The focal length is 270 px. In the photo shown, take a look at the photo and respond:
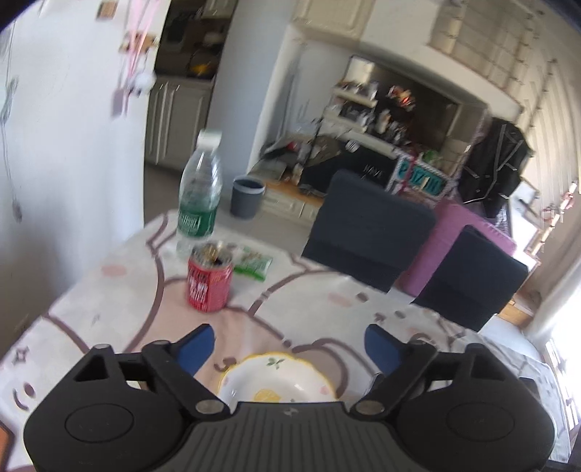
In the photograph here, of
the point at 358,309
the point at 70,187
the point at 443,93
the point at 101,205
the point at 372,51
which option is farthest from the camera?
the point at 443,93

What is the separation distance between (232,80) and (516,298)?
3.20 m

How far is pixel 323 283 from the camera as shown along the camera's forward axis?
0.54m

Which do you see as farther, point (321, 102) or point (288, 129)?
point (288, 129)

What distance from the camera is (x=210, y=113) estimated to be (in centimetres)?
181.3

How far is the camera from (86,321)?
0.32 meters

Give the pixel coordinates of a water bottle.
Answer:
(200, 200)

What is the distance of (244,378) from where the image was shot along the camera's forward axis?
320mm

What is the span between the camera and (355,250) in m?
0.94

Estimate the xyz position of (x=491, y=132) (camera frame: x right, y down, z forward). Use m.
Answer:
(1.382, -0.912, 1.307)

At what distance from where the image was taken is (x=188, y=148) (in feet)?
6.87

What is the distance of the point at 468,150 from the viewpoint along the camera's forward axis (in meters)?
1.48

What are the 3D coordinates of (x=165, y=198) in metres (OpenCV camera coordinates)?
(-0.981, -0.529, 1.950)

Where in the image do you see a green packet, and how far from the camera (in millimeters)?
(253,264), 515 millimeters

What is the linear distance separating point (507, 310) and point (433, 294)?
6.064 ft

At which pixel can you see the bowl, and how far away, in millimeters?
(280,381), 339 millimeters

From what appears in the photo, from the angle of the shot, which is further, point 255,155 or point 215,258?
point 255,155

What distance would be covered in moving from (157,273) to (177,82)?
2.13 meters

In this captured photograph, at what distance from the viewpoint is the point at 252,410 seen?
0.06m

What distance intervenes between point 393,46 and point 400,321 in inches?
67.71

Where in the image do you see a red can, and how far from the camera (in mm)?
(210, 281), 362 mm
